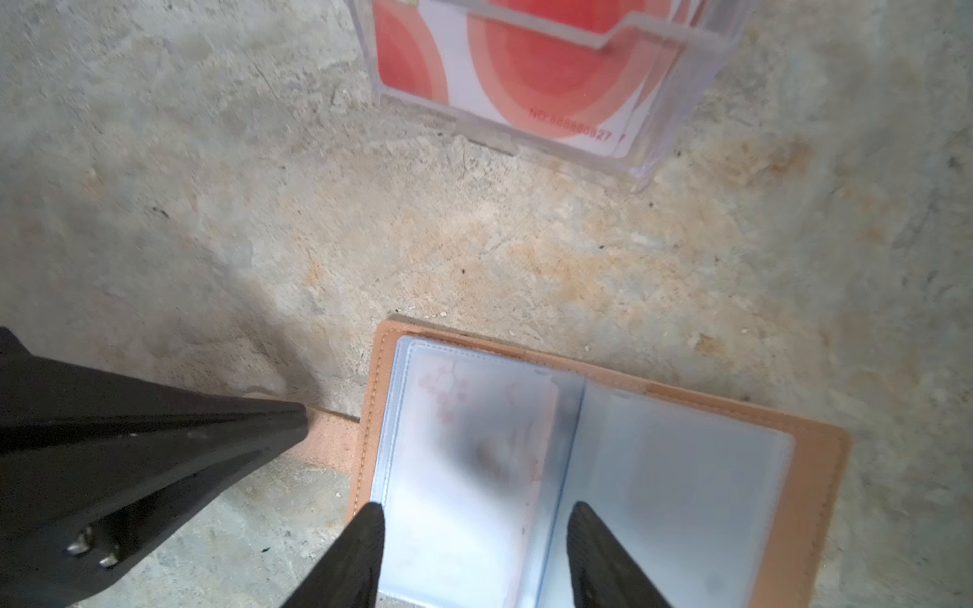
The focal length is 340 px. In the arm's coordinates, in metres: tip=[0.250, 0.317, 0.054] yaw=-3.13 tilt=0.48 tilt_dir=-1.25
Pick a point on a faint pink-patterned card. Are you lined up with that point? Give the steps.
Faint pink-patterned card: at (473, 421)
Going straight down, the gripper lands at: (487, 466)
Offset right in the image ≈ -0.006 m
Offset up in the image ≈ 0.016 m
Image right, in the arm's axes = (cos(yaw), sin(yaw)) = (cos(-3.13), sin(-3.13)) = (-1.000, -0.012)
Image up, in the arm's axes = (-sin(yaw), cos(yaw)) = (0.012, -1.000)
Move = offset right × image right + offset up × image up = -0.006 × (-1.000, -0.012) + 0.016 × (0.012, -1.000) = (0.006, -0.016) m
Goal = tip + move = (0.250, 0.317) + (0.006, -0.016) = (0.256, 0.301) m
Distance to move = √(0.006² + (-0.016)²) = 0.017 m
Lined up (within 0.02 m)? 0.017 < 0.02, so yes
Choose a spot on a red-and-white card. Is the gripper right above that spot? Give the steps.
Red-and-white card: at (527, 63)
Going straight down, the gripper lands at: (487, 466)
Offset right in the image ≈ 0.013 m
Offset up in the image ≈ 0.122 m
Image right, in the arm's axes = (cos(yaw), sin(yaw)) = (cos(-3.13), sin(-3.13)) = (-1.000, -0.012)
Image up, in the arm's axes = (-sin(yaw), cos(yaw)) = (0.012, -1.000)
Move = offset right × image right + offset up × image up = 0.013 × (-1.000, -0.012) + 0.122 × (0.012, -1.000) = (-0.012, -0.122) m
Goal = tip + move = (0.250, 0.317) + (-0.012, -0.122) = (0.238, 0.195) m
Distance to move = √((-0.012)² + (-0.122)²) = 0.123 m
Lined up (within 0.02 m)? 0.123 ≥ 0.02, so no
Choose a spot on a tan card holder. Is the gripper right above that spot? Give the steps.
Tan card holder: at (821, 473)
Going straight down, the gripper lands at: (487, 466)
Offset right in the image ≈ 0.110 m
Offset up in the image ≈ 0.006 m (measured parallel to the ground, though from here the point appears below the landing spot)
Image right, in the arm's axes = (cos(yaw), sin(yaw)) = (cos(-3.13), sin(-3.13)) = (-1.000, -0.012)
Image up, in the arm's axes = (-sin(yaw), cos(yaw)) = (0.012, -1.000)
Move = offset right × image right + offset up × image up = 0.110 × (-1.000, -0.012) + 0.006 × (0.012, -1.000) = (-0.110, -0.007) m
Goal = tip + move = (0.250, 0.317) + (-0.110, -0.007) = (0.140, 0.310) m
Distance to move = √((-0.110)² + (-0.007)²) = 0.110 m
Lined up (within 0.02 m)? 0.110 ≥ 0.02, so no
